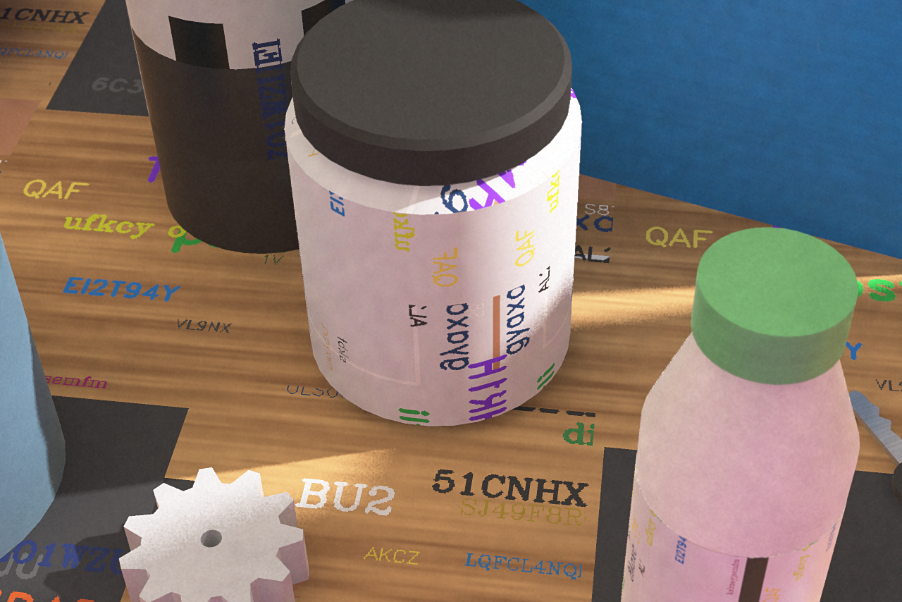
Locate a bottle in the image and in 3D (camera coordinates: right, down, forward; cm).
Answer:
(748, 431), at (5.8, 2.5, 28.3)

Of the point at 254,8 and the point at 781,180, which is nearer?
the point at 254,8

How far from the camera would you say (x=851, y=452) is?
297 mm

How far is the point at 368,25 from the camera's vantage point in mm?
399

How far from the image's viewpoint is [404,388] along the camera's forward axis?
42.1 cm

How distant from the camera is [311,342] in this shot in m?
0.456

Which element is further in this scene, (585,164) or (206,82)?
(585,164)

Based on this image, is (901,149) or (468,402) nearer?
(468,402)

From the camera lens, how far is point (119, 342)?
0.466 m

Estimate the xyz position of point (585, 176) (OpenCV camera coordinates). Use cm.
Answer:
(4.8, -4.4, 52.1)

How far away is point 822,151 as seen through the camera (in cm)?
47.2

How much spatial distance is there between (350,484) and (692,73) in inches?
6.81

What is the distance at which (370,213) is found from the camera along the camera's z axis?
377mm

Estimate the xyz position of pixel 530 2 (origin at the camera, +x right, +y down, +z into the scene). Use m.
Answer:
(0.026, -0.098, 0.482)

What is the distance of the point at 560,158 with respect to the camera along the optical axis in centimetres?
38.7

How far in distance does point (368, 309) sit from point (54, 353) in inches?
4.72

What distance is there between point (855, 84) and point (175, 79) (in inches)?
8.24

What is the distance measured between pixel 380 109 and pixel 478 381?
0.090 meters
